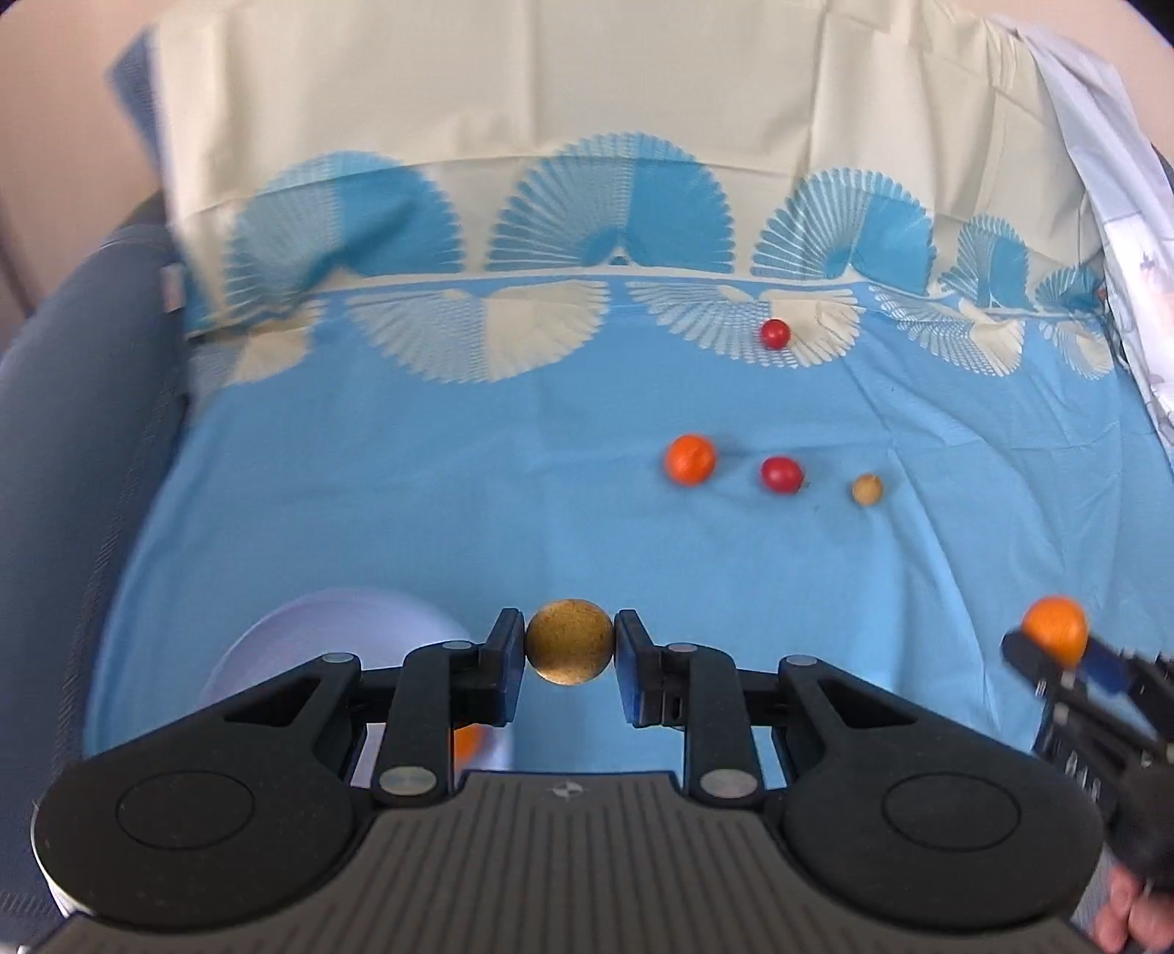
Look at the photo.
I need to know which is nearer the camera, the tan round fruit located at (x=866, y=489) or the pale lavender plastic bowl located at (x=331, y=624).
The pale lavender plastic bowl.
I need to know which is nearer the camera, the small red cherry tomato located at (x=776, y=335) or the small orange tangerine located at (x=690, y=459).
The small orange tangerine.
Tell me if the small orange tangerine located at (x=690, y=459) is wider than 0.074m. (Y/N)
N.
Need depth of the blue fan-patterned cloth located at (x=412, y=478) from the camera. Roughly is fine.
41cm.
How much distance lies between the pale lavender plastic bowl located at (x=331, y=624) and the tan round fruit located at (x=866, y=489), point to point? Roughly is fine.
40cm.
